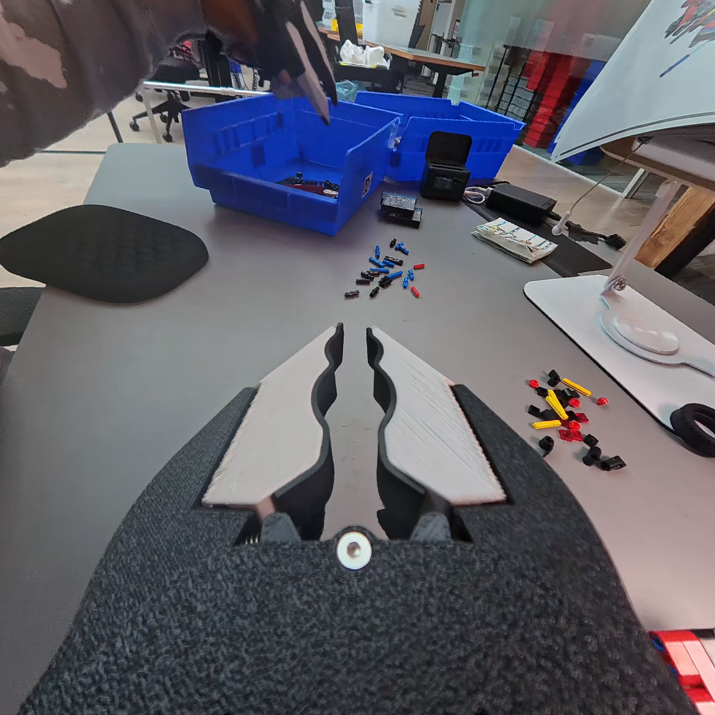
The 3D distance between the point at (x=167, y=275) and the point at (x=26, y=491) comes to 200 millimetres.
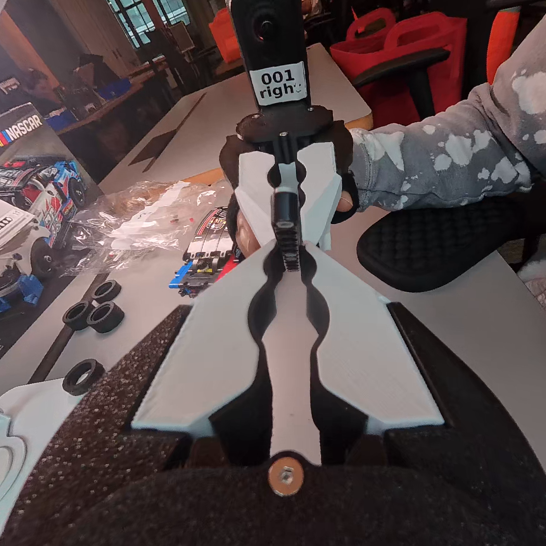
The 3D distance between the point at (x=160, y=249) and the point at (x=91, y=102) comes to 3117 millimetres.
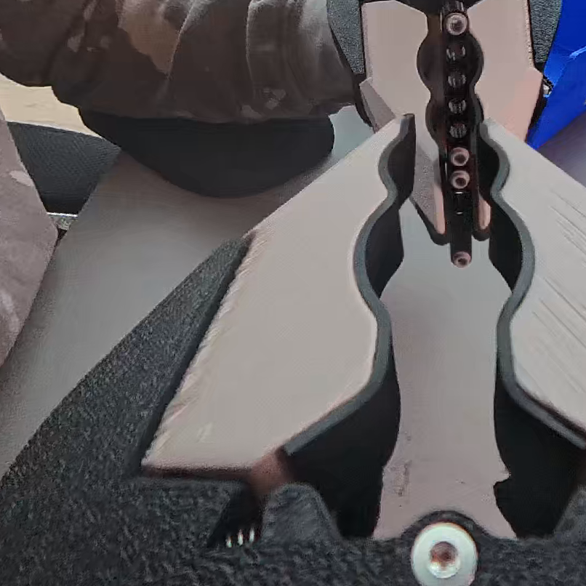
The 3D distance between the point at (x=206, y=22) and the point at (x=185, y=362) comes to 310 millimetres.
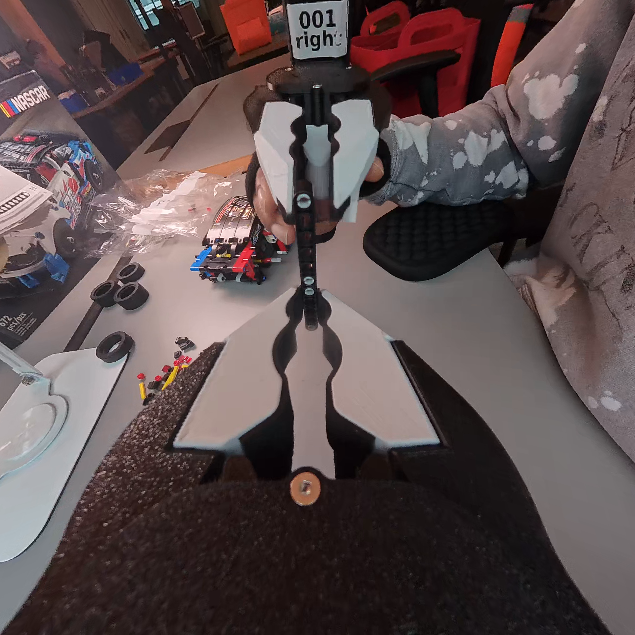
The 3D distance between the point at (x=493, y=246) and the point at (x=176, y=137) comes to 999 millimetres.
